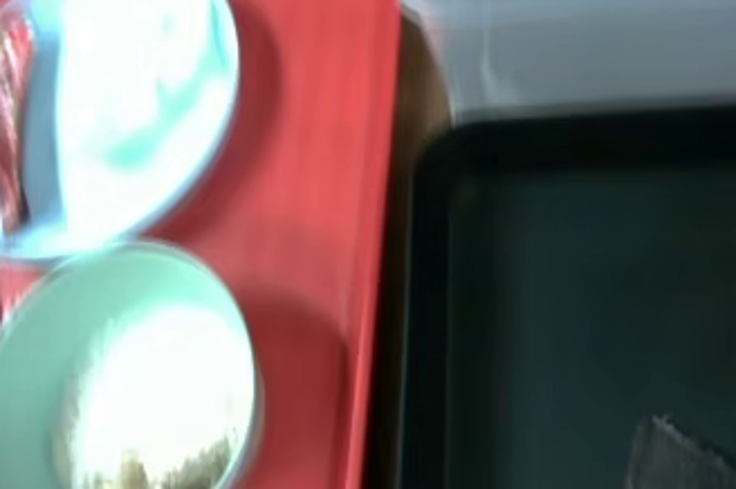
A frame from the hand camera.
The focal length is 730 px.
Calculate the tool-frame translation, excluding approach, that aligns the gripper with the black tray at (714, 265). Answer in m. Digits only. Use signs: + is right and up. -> (0.160, -0.067)
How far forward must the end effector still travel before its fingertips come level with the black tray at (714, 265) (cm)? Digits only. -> 15.8
